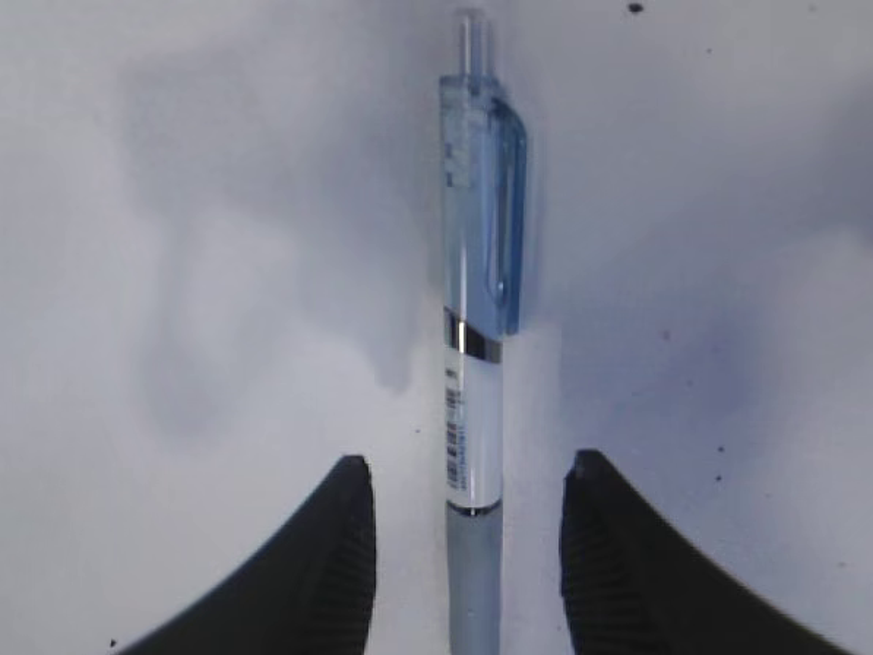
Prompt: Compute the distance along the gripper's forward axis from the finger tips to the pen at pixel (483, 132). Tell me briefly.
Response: Looks like 30 millimetres.

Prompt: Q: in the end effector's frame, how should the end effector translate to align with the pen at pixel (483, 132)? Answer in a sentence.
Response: Correction is 4 millimetres right and 51 millimetres up.

